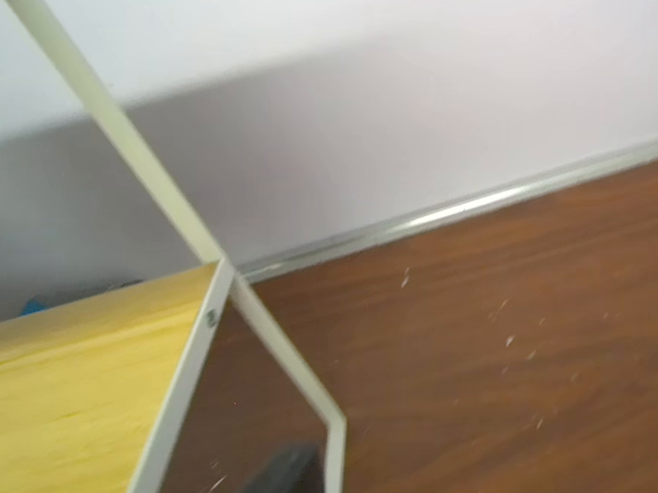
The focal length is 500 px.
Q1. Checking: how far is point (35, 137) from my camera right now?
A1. Around 0.526 m.

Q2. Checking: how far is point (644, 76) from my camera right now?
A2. Around 0.447 m.

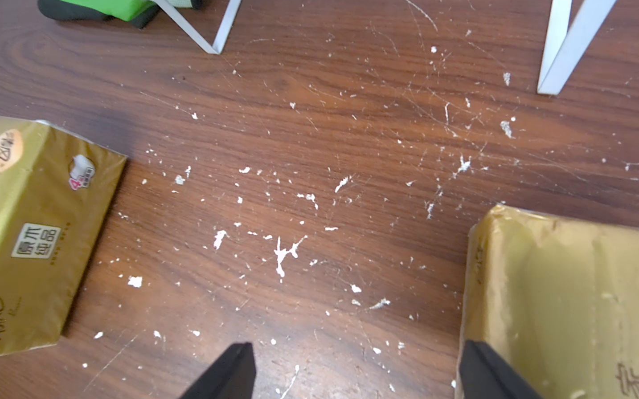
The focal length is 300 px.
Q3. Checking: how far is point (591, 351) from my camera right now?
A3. Around 0.101 m.

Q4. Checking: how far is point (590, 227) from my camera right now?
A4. Around 0.111 m.

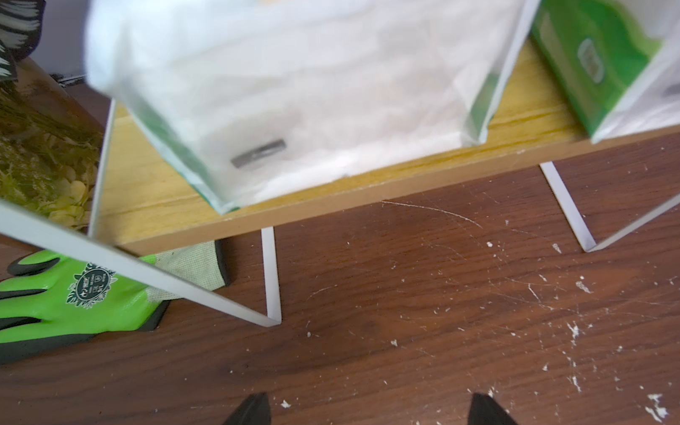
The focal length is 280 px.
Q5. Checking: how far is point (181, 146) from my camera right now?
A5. Around 0.073 m.

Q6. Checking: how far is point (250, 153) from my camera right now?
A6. Around 0.080 m.

